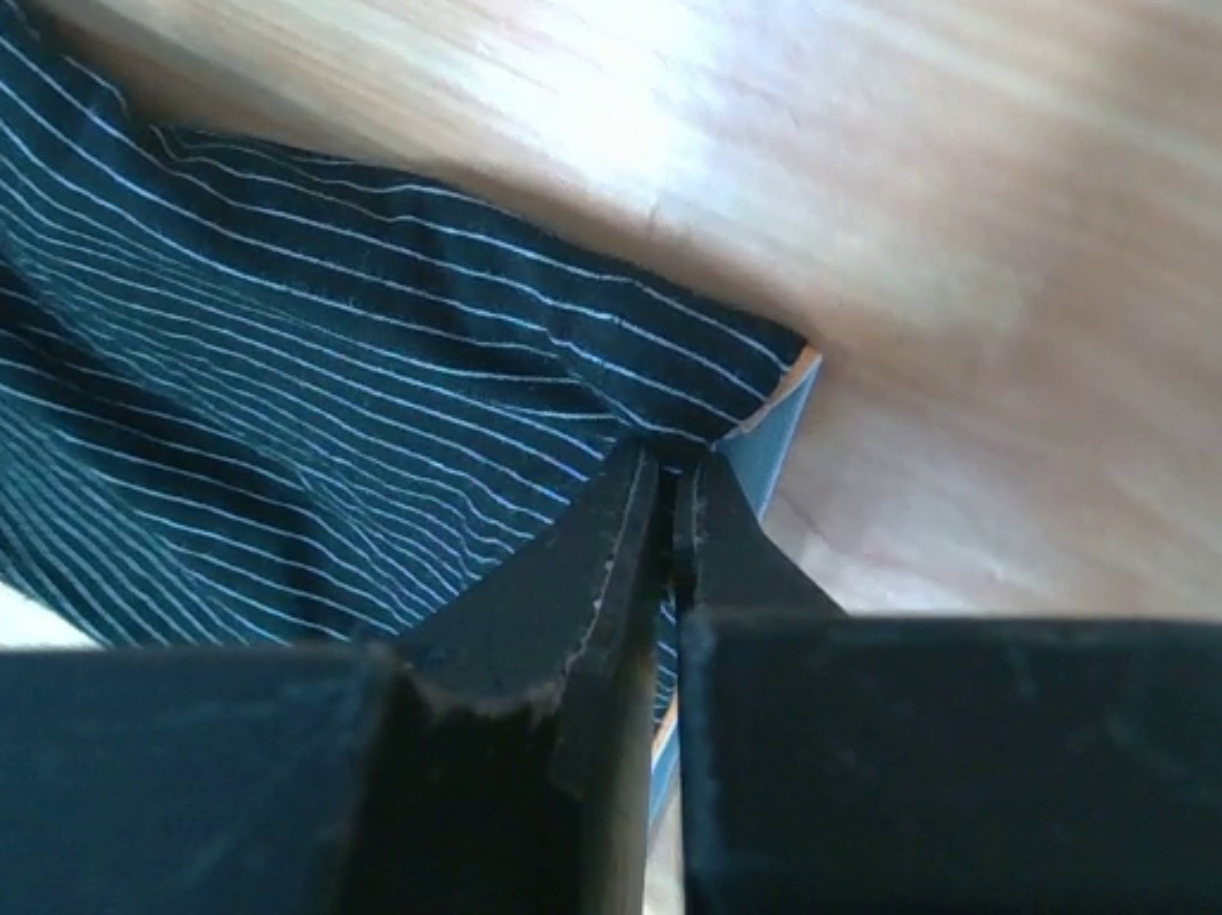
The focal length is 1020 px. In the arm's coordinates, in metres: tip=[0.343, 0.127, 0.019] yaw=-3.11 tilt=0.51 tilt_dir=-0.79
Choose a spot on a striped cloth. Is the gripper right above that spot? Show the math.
Striped cloth: at (260, 381)
Going straight down, the gripper lands at: (692, 436)
Offset right in the picture ≈ -0.079 m
Offset up in the picture ≈ -0.004 m
Picture right, in the arm's axes = (cos(yaw), sin(yaw)) = (cos(-3.11), sin(-3.11)) = (-1.000, -0.032)
Picture up, in the arm's axes = (-sin(yaw), cos(yaw)) = (0.032, -1.000)
Move = offset right * picture right + offset up * picture up = -0.079 * (-1.000, -0.032) + (-0.004) * (0.032, -1.000) = (0.079, 0.007) m
New position = tip + move = (0.343, 0.127) + (0.079, 0.007) = (0.422, 0.134) m
Length of the move = sqrt(0.079^2 + 0.007^2) = 0.079 m
Lined up (within 0.02 m)? 0.079 >= 0.02, so no
